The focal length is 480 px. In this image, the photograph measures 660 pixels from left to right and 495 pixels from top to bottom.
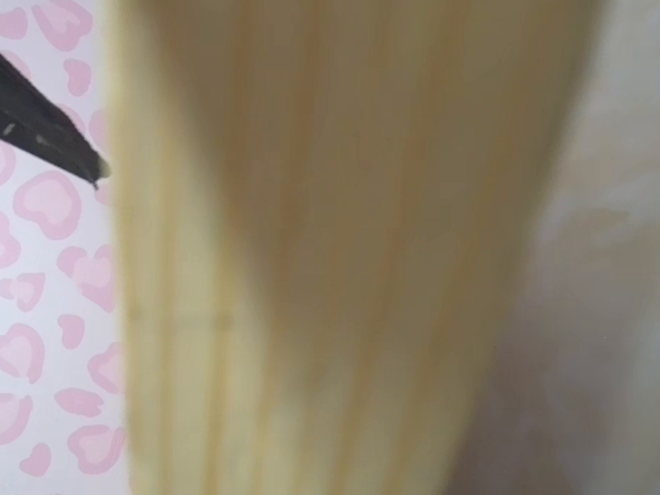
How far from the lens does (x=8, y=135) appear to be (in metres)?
0.125

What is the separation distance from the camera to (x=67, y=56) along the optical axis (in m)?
0.514

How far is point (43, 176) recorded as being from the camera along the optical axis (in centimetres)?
49.4

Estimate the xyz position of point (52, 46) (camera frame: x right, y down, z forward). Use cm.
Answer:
(-30.9, -20.9, 50.8)

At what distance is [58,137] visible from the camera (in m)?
0.135

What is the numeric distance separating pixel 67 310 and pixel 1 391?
0.366ft

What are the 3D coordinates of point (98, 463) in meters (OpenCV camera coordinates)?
(-0.268, 0.234, 0.492)

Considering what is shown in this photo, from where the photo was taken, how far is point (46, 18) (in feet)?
1.666

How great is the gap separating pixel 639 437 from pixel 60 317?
0.518 metres

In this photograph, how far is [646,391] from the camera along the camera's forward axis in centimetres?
14.9

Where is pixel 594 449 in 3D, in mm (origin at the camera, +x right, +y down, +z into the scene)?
(75, 57, 154)

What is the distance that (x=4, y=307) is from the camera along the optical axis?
0.467 metres

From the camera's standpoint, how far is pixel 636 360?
0.155 metres

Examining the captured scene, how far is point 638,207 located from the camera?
173 millimetres

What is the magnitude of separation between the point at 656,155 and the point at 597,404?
73 mm

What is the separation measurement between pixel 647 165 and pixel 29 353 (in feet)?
1.770
